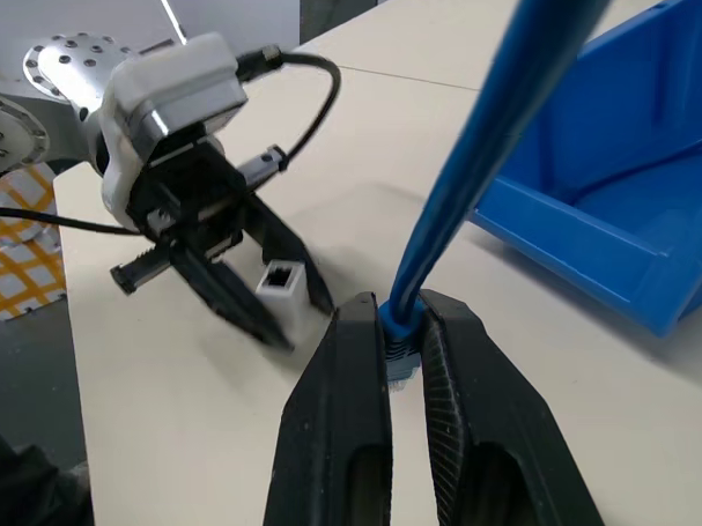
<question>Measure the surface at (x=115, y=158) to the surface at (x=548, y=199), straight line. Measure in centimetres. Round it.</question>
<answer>Approximately 19 centimetres.</answer>
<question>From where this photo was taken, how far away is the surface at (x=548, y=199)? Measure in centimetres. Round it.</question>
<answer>Roughly 20 centimetres from the viewpoint.</answer>
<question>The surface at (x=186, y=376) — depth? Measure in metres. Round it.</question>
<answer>Its depth is about 0.25 metres.</answer>
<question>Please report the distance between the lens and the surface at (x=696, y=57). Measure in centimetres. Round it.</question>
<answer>It's roughly 25 centimetres from the lens.</answer>
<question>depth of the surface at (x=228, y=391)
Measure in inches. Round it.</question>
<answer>Maybe 9 inches.</answer>
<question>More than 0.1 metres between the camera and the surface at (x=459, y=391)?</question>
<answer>No.</answer>
